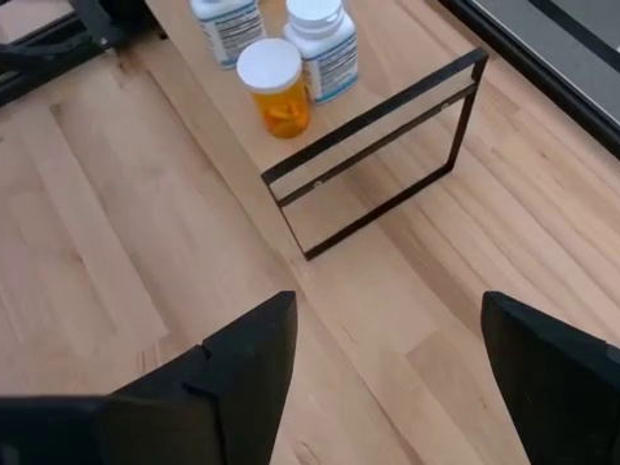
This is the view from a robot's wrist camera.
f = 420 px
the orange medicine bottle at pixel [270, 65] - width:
0.038 m
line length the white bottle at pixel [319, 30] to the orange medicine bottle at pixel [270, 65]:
0.042 m
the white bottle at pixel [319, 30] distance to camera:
0.292 m
